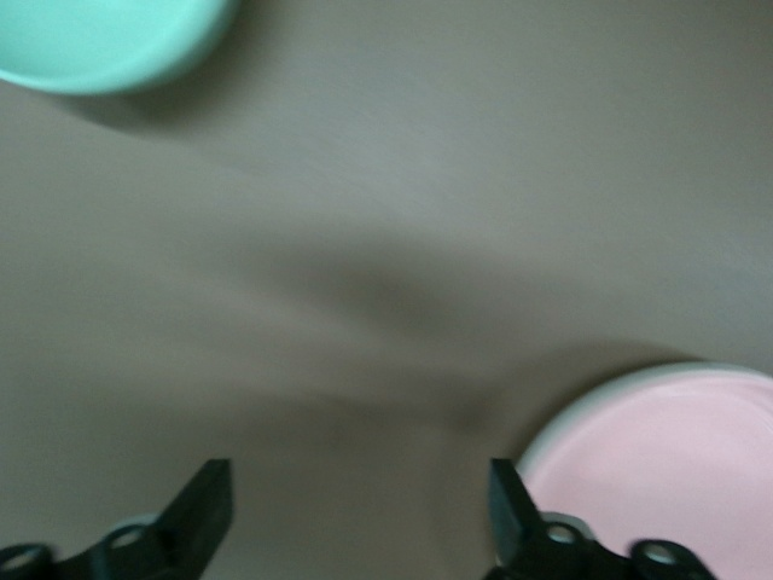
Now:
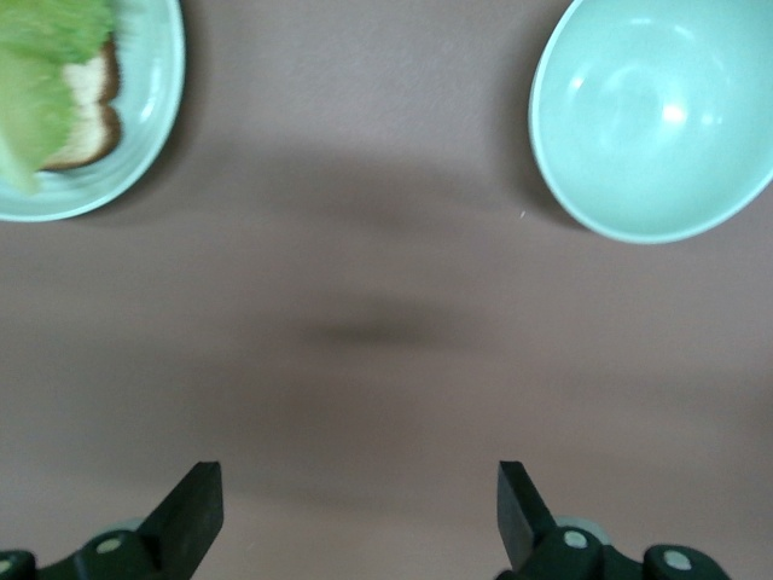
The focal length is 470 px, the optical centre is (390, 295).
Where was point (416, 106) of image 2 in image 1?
out of view
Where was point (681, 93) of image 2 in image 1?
out of view
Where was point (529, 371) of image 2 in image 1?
[47, 316]
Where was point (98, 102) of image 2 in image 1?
out of view
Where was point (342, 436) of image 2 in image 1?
out of view
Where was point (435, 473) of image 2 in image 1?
out of view
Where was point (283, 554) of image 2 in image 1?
out of view
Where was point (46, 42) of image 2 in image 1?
out of view
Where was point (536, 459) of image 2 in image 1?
[72, 447]
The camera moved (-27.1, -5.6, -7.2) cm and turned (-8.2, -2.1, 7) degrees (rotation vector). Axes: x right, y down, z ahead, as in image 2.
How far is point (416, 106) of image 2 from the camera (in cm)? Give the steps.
Match in image 1: out of view, so can't triangulate
Depth by eye ≈ 27.0 cm
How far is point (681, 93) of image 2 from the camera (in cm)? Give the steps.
Match in image 1: out of view, so can't triangulate
Depth by eye ≈ 25.6 cm
